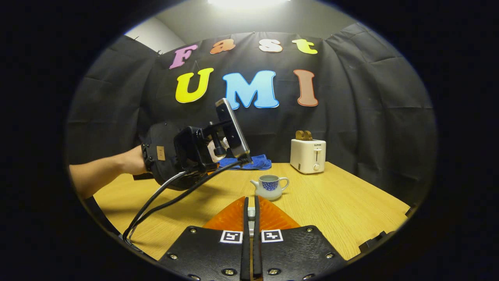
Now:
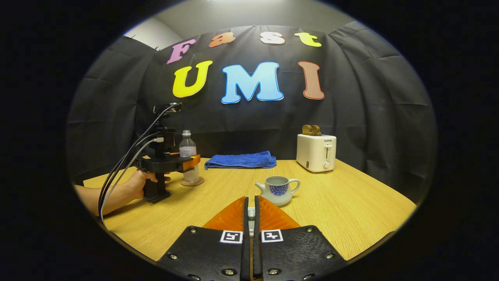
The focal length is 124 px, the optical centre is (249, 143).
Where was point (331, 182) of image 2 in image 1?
[320, 183]
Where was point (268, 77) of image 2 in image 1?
[265, 86]
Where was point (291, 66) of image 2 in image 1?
[287, 74]
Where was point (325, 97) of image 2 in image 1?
[319, 104]
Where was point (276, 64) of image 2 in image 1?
[273, 73]
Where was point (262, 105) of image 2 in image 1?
[259, 112]
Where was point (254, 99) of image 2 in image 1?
[252, 106]
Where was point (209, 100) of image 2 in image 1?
[210, 107]
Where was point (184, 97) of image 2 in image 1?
[186, 103]
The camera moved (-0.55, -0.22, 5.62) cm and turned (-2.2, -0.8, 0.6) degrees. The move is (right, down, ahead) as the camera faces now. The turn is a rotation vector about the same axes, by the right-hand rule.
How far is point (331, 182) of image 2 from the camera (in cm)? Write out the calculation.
In image 1: (320, 183)
Lens distortion: too large to triangulate
Depth ≈ 33.3 cm
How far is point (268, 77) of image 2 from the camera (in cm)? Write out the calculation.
In image 1: (265, 86)
Lens distortion: too large to triangulate
Depth ≈ 62.5 cm
